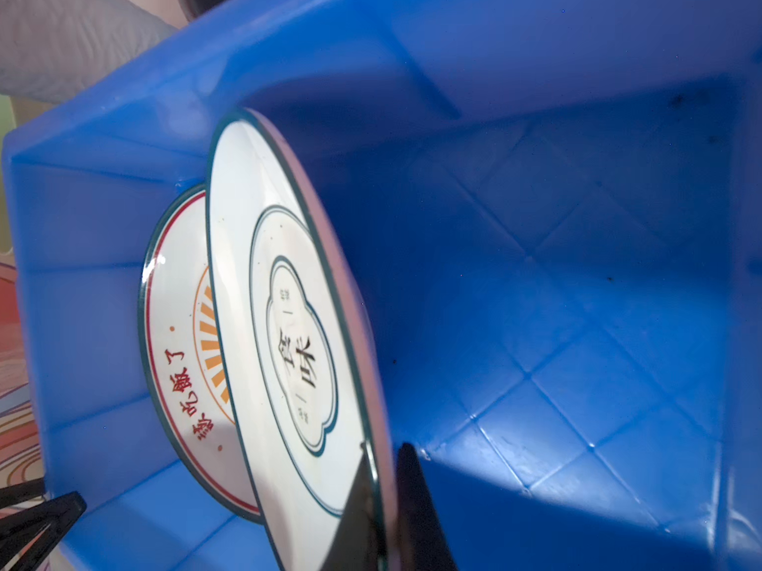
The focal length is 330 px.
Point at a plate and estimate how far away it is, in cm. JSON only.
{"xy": [182, 359], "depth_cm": 24.7}
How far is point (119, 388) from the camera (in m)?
0.244
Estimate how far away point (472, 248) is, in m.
0.158
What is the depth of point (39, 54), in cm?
17.8
